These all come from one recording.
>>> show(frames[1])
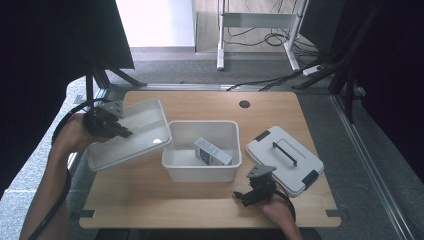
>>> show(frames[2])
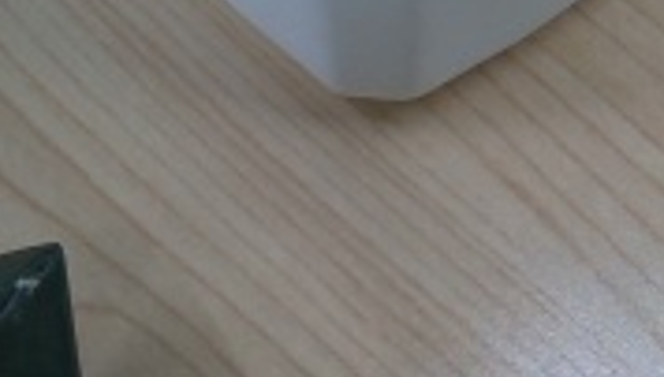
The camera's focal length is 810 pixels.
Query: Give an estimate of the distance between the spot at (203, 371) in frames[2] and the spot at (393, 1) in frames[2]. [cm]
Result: about 5.0cm
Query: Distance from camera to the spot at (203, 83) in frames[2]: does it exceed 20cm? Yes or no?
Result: no
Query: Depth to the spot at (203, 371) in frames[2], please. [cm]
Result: about 10.1cm
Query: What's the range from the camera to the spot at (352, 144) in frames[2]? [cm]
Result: about 11.6cm
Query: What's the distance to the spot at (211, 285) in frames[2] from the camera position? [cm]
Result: about 10.7cm
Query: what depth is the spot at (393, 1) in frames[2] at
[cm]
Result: about 9.3cm
